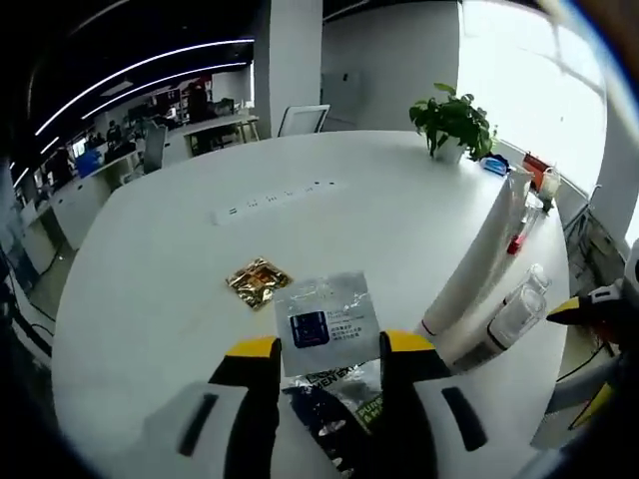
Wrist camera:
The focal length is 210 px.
[request] I want to know how far the spot at (438, 145) is from the camera. No need to be exact.
[reply] Approximately 0.70 m.
[request] Quick sanity check: the white table at (339, 220) more than 0.8 m out from the camera? Yes or no?
[reply] No.
[request] Give me the range from the camera to the spot at (195, 80). No need to be exact.
[reply] Approximately 2.95 m.
[request] From the camera's point of view, is the spot at (422, 273) or the spot at (370, 175) farther away?
[reply] The spot at (370, 175).
[request] Say the depth of the spot at (260, 120). No need to be exact.
[reply] Approximately 2.47 m.
